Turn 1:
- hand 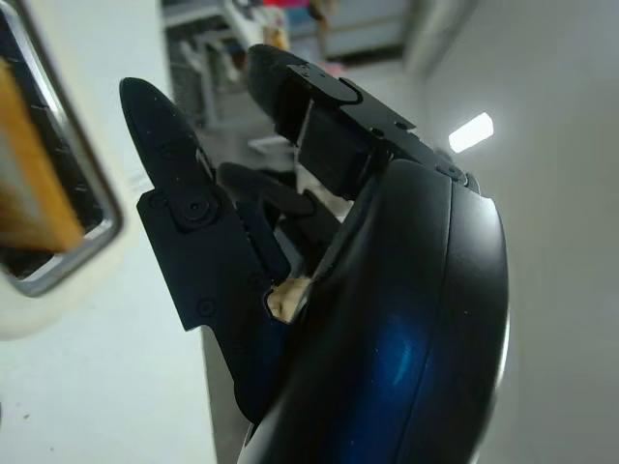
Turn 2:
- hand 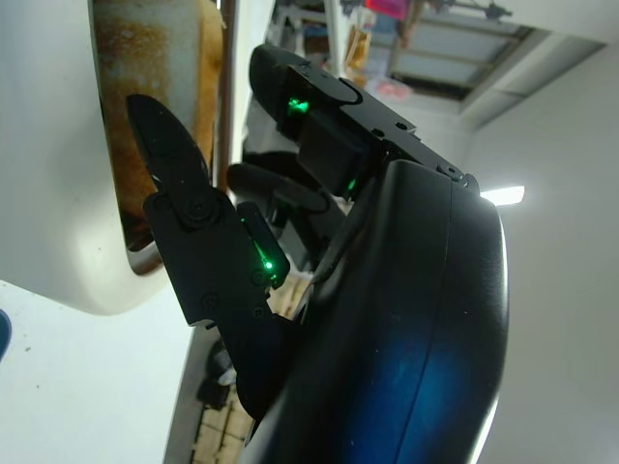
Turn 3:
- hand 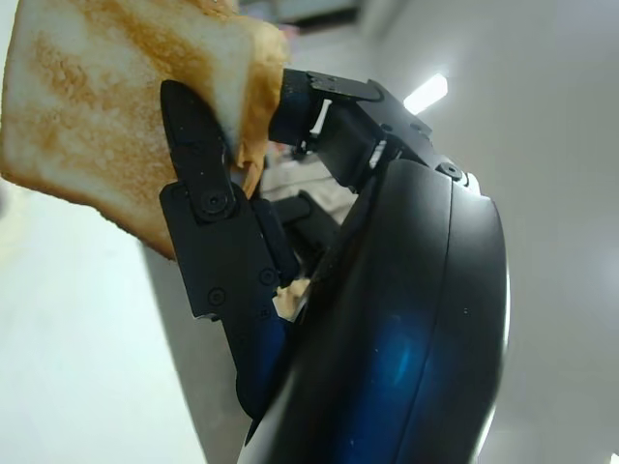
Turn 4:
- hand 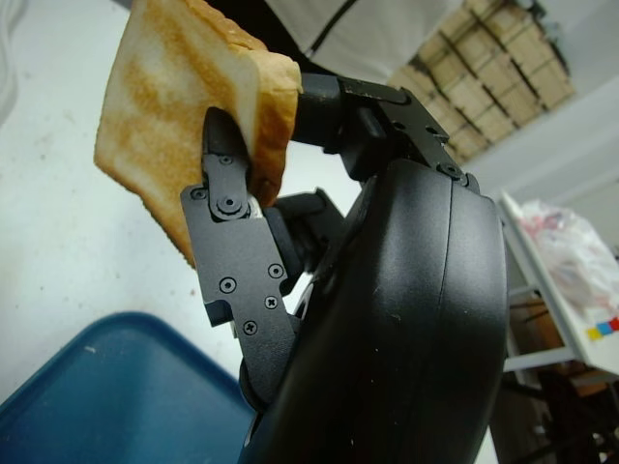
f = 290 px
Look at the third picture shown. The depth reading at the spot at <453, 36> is 2129 millimeters.
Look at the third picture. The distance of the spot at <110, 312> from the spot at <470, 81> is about 2465 millimeters.
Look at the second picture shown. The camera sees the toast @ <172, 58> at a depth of 98 millimeters.
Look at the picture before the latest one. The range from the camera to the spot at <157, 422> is 472 millimeters.
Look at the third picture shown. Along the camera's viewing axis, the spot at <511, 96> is 1770 millimeters out.
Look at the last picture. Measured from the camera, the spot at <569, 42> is 2369 millimeters away.
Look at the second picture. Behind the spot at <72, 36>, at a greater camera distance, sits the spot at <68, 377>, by 234 millimeters.
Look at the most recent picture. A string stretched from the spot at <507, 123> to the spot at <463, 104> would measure 470 millimeters.
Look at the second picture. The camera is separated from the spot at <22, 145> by 74 millimeters.
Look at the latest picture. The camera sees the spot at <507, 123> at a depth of 2767 millimeters.
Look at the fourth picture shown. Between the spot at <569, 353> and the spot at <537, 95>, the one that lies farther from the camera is the spot at <537, 95>.
